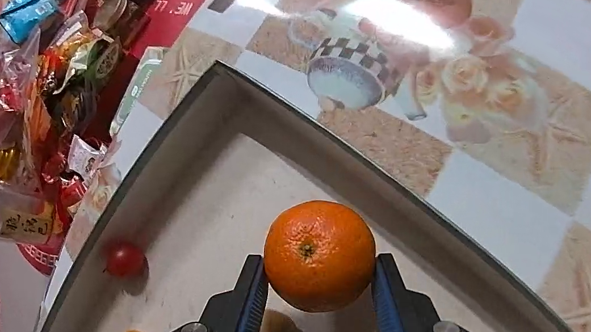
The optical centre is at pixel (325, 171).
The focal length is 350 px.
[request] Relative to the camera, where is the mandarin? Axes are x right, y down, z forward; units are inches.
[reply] [0.0, 0.9, 4.1]
